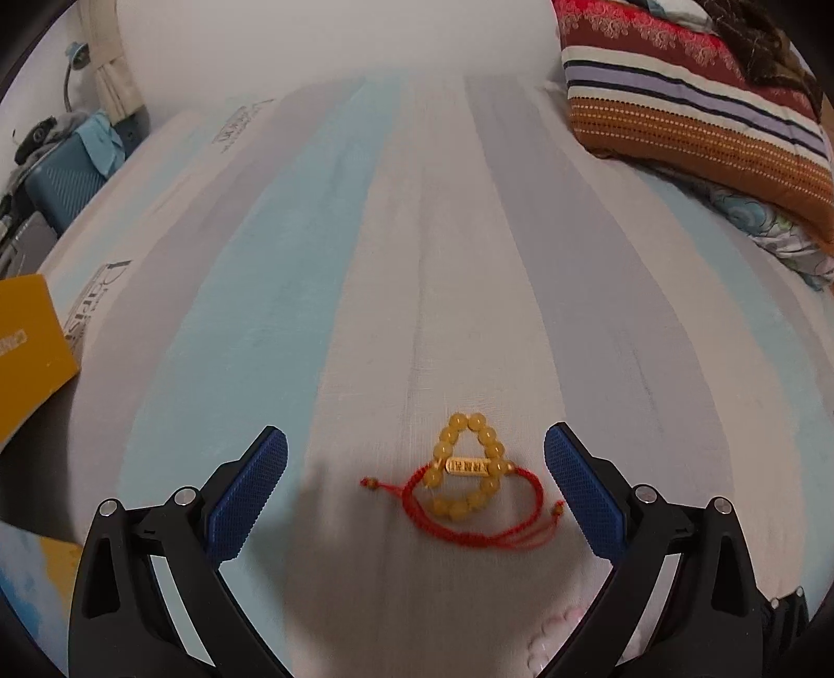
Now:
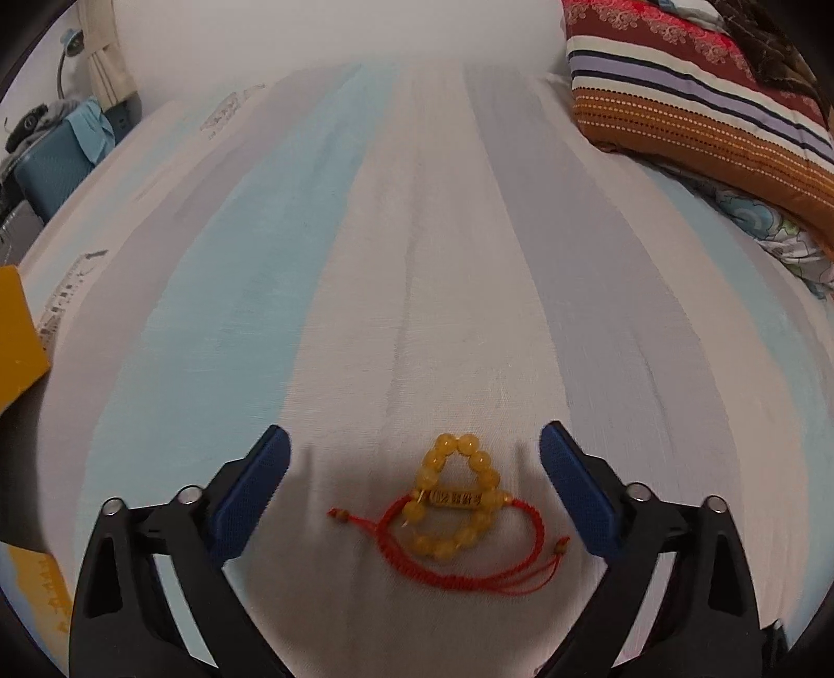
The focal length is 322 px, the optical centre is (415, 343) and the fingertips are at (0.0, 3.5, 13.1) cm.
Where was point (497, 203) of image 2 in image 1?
[498, 214]
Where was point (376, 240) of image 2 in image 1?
[391, 250]
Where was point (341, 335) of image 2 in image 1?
[365, 333]
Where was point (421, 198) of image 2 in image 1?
[430, 211]
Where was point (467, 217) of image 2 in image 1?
[471, 228]
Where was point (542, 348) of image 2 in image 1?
[539, 344]
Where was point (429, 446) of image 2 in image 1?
[444, 423]
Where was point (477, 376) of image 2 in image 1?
[483, 366]
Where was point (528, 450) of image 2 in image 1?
[528, 428]
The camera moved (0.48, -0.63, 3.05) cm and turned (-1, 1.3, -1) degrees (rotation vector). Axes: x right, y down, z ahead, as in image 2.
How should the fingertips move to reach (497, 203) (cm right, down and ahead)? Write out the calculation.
Match in image 1: (498, 214)
Lens distortion: small
Corrected for the turn = (498, 214) rotated by (1, -1.3, 1) degrees = (493, 210)
Shift in y = 210 - 203 = 7 px, too small to triangulate
Depth by eye ≈ 26.5 cm
Right of the camera ≈ 7.4 cm
Down from the camera ≈ -12.6 cm
Offset = (right, down, depth) - fingertips = (7.4, -12.6, 26.5) - (0.0, 3.5, 13.1) = (7.4, -16.1, 13.4) cm
If I closed now, would that point be between the fingertips? no
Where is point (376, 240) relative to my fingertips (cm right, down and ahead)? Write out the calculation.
Match in image 1: (391, 250)
Lens distortion: small
Corrected for the turn = (391, 250) rotated by (1, -1.3, 1) degrees = (385, 243)
Shift in x = 385 - 376 = 9 px, too small to triangulate
Depth by eye ≈ 23.0 cm
Right of the camera ≈ -2.9 cm
Down from the camera ≈ -7.7 cm
Offset = (right, down, depth) - fingertips = (-2.9, -7.7, 23.0) - (0.0, 3.5, 13.1) = (-2.9, -11.2, 9.9) cm
If I closed now, would that point be between the fingertips? no
